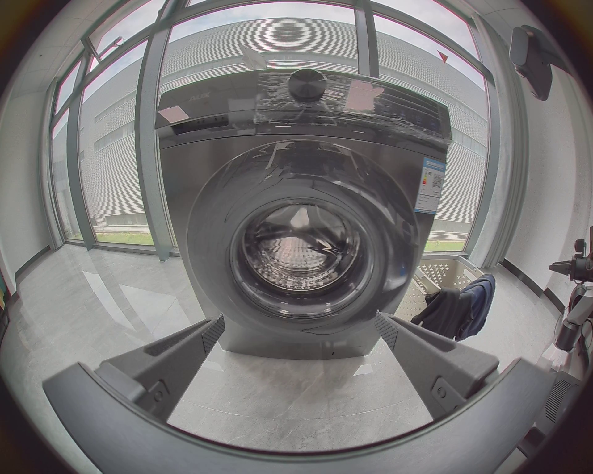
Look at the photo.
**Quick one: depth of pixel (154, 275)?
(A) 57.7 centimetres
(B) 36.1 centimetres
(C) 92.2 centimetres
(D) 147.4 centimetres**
C

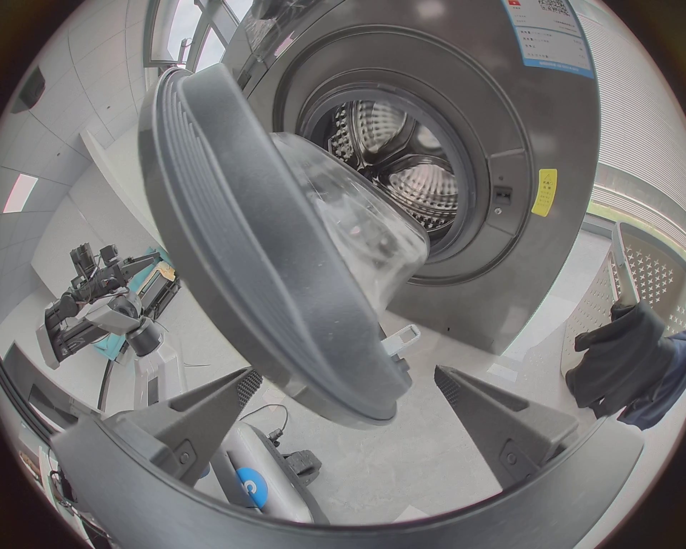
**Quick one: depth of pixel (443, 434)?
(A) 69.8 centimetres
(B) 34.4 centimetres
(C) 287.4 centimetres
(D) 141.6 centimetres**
B

